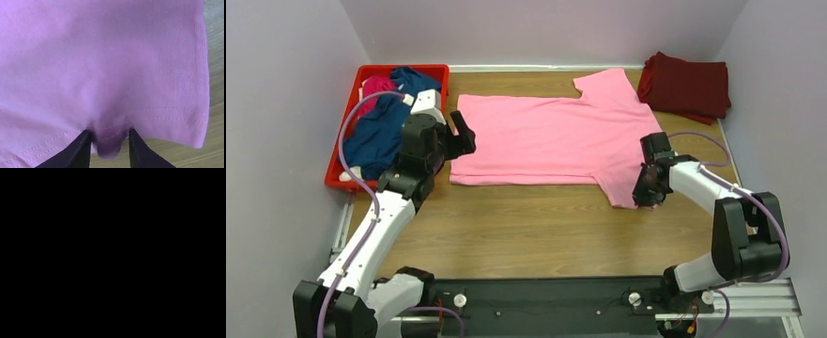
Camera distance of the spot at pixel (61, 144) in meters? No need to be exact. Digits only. 0.15
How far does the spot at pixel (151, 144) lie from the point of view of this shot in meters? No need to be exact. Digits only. 0.15
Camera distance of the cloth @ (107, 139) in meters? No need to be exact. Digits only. 0.15
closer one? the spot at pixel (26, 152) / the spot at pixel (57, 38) spot at pixel (57, 38)
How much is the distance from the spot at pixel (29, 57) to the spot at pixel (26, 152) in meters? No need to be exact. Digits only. 0.07
